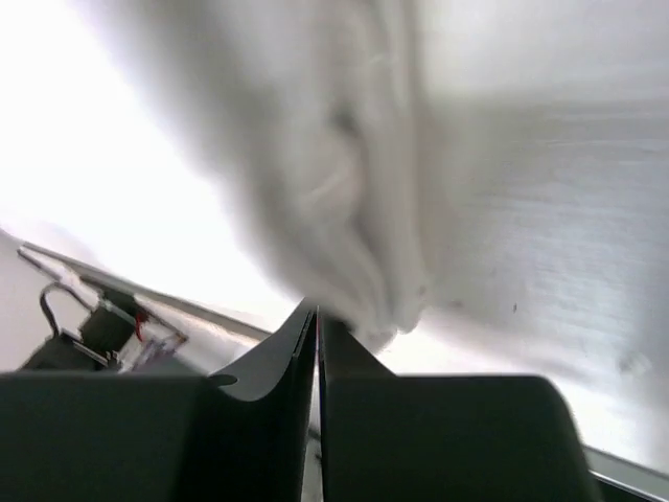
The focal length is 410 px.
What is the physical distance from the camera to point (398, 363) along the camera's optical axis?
0.21 metres

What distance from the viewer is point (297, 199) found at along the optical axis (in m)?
0.14

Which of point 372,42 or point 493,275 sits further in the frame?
point 493,275

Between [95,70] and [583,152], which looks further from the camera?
[95,70]

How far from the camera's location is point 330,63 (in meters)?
0.09

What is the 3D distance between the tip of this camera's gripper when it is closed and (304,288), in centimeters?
3.6

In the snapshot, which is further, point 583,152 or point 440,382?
point 583,152

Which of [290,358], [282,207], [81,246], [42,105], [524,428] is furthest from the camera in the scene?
[81,246]

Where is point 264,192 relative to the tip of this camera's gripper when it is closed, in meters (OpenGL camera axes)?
(-0.019, 0.040, -0.001)

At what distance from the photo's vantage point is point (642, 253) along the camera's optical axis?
8.3 cm

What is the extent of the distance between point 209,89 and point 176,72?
0.01 metres

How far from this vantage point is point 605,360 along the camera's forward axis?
0.12 metres

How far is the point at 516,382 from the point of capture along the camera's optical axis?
34 millimetres

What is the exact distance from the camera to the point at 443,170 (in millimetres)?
93

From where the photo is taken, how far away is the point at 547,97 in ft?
0.22

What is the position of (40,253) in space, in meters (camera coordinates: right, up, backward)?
(-0.467, 0.006, -0.641)

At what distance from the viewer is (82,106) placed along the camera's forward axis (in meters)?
0.18

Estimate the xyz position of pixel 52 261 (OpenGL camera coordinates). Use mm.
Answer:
(-427, -7, -613)

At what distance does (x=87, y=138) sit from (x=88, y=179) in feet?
0.19

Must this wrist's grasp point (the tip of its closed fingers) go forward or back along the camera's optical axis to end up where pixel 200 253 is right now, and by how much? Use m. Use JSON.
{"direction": "forward", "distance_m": 0.102}

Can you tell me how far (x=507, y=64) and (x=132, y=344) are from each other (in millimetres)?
581

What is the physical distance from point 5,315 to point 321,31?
34.94 inches

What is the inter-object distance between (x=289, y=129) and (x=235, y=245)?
10.1 cm

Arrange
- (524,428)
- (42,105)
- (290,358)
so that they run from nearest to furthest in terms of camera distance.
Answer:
(524,428) < (290,358) < (42,105)

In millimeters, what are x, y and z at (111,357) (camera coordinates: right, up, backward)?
(-286, -128, -520)

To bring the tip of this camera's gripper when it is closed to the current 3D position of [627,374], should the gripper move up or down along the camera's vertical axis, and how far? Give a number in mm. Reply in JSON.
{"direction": "down", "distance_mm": 19}

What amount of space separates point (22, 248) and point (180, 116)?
0.73m
